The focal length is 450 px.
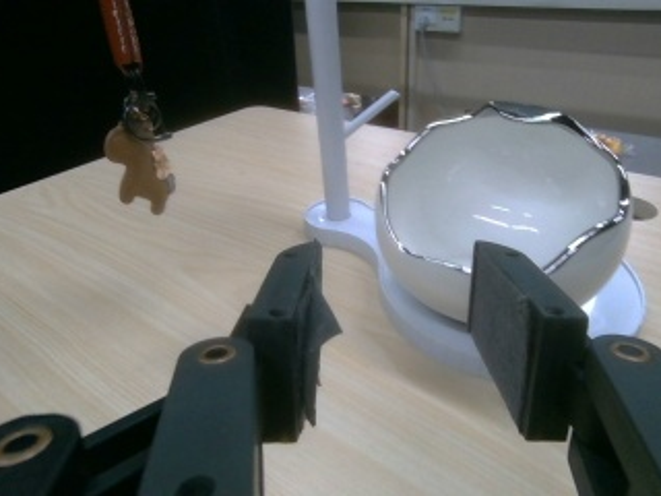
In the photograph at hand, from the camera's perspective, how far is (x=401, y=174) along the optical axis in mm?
265

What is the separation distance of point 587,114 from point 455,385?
59.41 inches

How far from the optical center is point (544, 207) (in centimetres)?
26.8

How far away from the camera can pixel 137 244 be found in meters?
0.38

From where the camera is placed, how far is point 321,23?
0.29 m

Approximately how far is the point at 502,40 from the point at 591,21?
10.53 inches

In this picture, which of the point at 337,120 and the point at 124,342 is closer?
the point at 124,342

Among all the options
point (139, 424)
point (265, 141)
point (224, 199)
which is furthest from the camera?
point (265, 141)

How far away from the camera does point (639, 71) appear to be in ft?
4.18

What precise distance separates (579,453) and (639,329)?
0.813 ft

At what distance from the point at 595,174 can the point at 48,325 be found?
345 mm

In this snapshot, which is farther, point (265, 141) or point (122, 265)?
point (265, 141)

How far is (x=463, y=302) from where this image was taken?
22.0cm

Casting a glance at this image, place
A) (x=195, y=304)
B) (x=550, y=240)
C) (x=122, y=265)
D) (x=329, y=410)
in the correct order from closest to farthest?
(x=329, y=410) < (x=550, y=240) < (x=195, y=304) < (x=122, y=265)

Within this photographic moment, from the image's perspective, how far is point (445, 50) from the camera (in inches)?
62.50

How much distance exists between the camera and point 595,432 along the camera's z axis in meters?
0.06

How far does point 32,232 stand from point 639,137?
6.287 ft

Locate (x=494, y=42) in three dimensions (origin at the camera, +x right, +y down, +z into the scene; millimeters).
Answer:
(553, -691, 1472)

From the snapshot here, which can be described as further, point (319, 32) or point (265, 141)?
point (265, 141)

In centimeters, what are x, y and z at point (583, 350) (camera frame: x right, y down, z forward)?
(3.9, 1.6, 6.7)

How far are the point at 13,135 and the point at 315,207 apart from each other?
0.82 meters

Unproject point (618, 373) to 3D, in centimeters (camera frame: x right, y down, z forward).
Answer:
(3.9, 1.7, 5.9)

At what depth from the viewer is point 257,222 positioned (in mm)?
401
